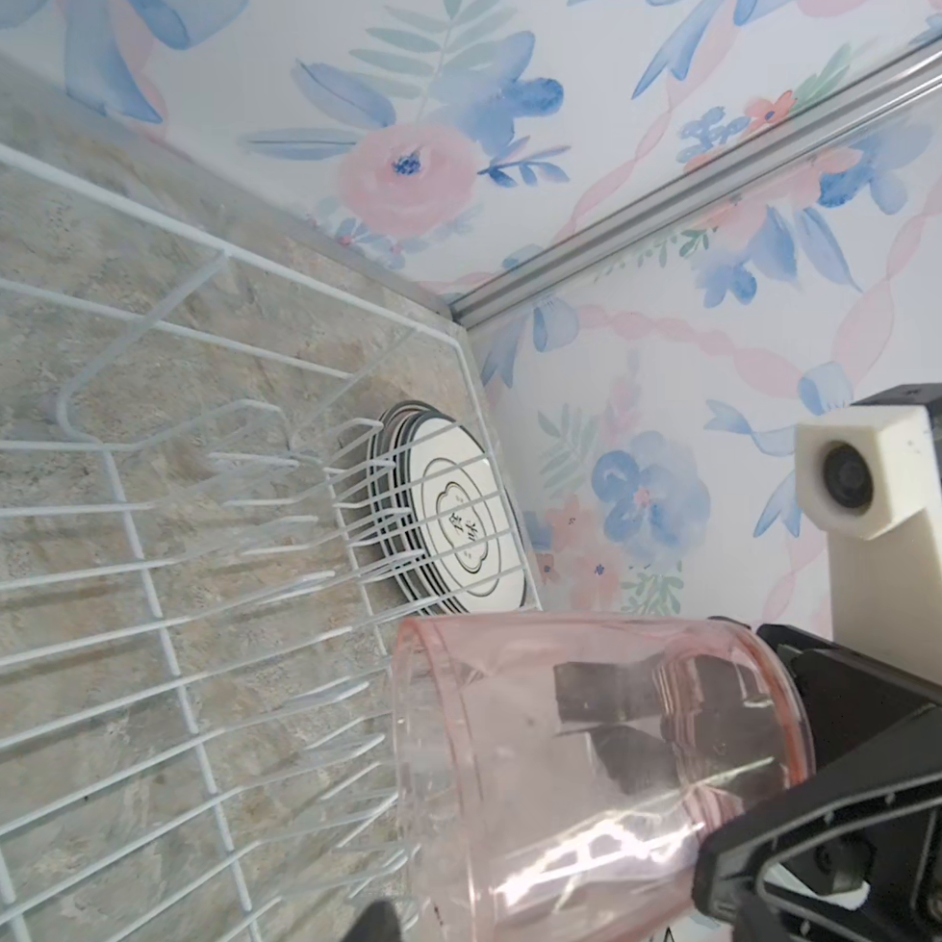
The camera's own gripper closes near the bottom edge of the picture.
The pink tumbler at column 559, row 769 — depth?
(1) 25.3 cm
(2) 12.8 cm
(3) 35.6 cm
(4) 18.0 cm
2
